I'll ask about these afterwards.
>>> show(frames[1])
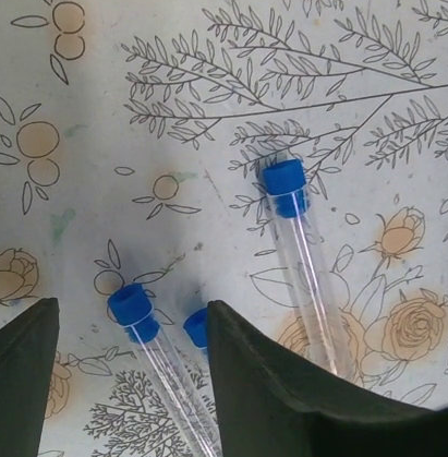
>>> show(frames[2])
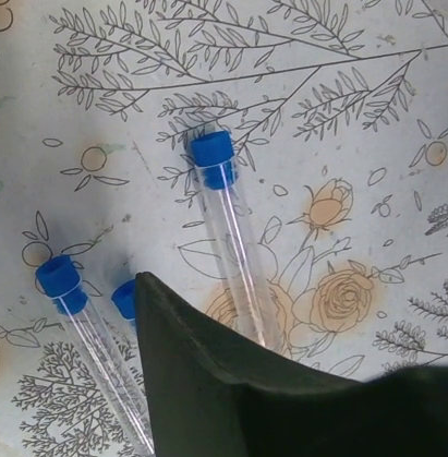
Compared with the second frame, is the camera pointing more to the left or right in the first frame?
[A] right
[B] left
[B]
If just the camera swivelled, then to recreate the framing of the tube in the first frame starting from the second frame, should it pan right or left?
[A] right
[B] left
[B]
